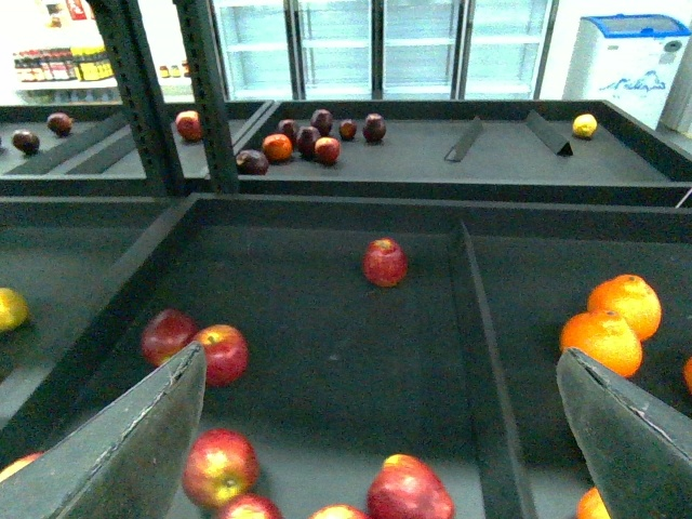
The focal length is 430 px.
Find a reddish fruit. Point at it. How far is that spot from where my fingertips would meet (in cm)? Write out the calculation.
Where the fingertips would meet: pixel (380, 361), depth ≈ 10.0 cm
Reddish fruit: pixel (385, 264), depth ≈ 76.7 cm
Forward = object depth - fingertip depth = 76.7 - 10.0 = 66.7 cm
Right of the fingertips ≈ 6.2 cm
Down from the fingertips ≈ -2.3 cm
Total distance = √(forward² + right² + down²) = √(66.7² + 6.2² + (-2.3)²) = 67.0 cm
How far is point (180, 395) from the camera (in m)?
0.084
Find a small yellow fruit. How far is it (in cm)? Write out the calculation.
Pixel: (13, 305)
Opposite edges: (14, 291), (14, 328)
Span in the image = 328 - 291 = 37 px
Physical span ≈ 6.2 cm
Depth = focal length · physical span / span in the image = 430 · 6.2 / 37 = 72.1 cm
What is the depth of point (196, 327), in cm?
65.2
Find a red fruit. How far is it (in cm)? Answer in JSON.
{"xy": [407, 491], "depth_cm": 41.1}
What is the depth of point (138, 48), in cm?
83.9
